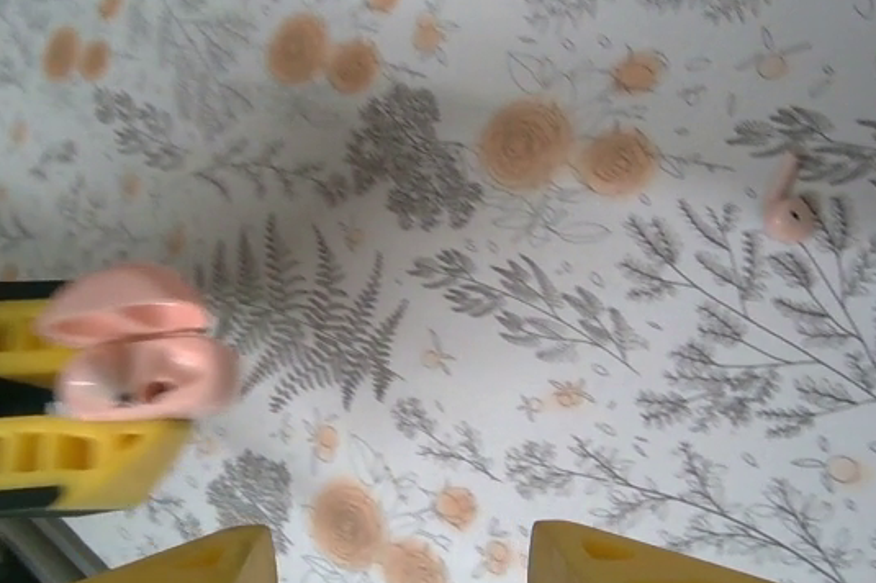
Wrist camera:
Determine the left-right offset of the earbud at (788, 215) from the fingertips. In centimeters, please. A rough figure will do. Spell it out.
fourteen centimetres right
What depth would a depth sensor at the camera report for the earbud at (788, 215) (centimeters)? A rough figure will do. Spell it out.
twenty-three centimetres
